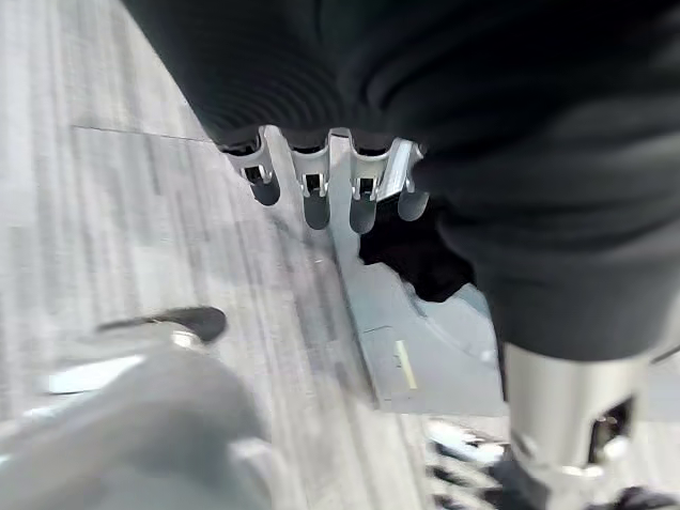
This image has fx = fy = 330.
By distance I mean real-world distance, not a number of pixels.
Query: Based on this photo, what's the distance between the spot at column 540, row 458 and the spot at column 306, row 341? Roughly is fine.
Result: ~560 mm
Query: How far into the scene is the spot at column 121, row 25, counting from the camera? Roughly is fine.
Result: I'd say 670 mm.
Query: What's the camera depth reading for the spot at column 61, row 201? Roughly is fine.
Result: 518 mm or so.
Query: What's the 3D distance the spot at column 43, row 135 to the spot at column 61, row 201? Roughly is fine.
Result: Around 115 mm, point to point.
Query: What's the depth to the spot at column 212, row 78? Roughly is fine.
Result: Looks like 68 mm.
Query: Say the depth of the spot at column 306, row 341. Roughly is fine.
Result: That's 635 mm.
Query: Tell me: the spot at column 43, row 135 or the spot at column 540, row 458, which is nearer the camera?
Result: The spot at column 540, row 458 is closer.
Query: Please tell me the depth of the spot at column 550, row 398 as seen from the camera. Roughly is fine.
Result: It's roughly 89 mm from the lens.
